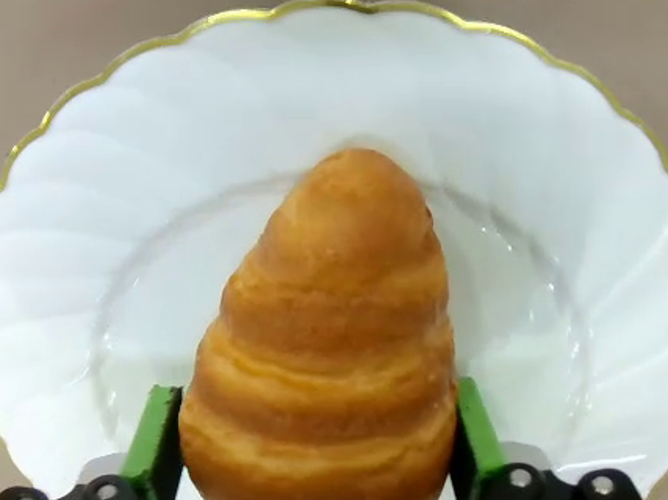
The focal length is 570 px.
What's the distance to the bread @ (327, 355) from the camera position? Estimated at 11.2 centimeters.
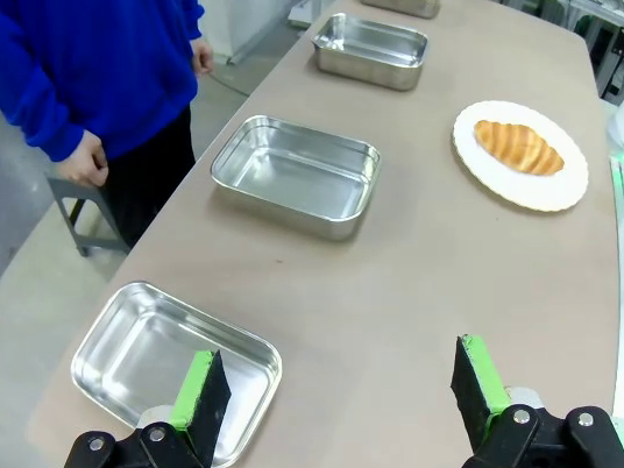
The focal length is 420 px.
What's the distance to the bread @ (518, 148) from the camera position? Estimated at 53.9 centimeters.
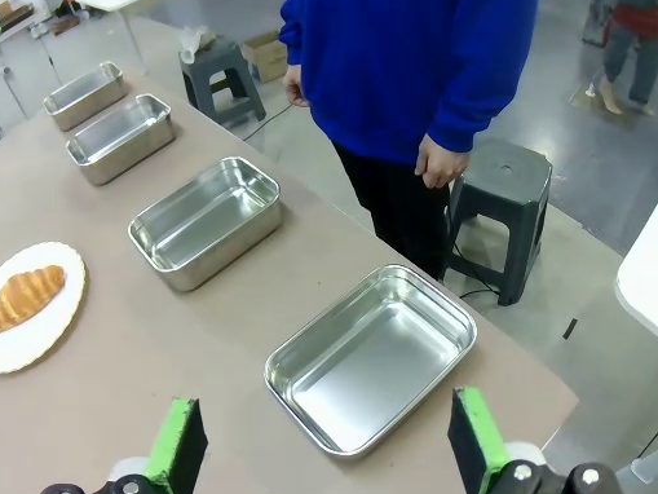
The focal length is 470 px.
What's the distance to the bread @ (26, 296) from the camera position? Estimated at 54.1 centimeters.
